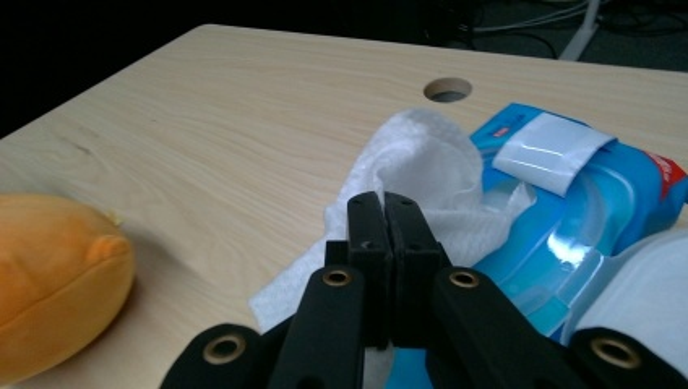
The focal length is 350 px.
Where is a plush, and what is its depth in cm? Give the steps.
Pixel: (65, 247)
Endpoints: (67, 198), (67, 357)
Span in the image = 357 − 198 = 159 px
Physical span ≈ 10.5 cm
Distance = focal length × physical span / span in the image = 350 × 10.5 / 159 = 23.1 cm
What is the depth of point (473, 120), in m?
0.326
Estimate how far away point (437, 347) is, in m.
0.070
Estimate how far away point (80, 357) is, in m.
0.243
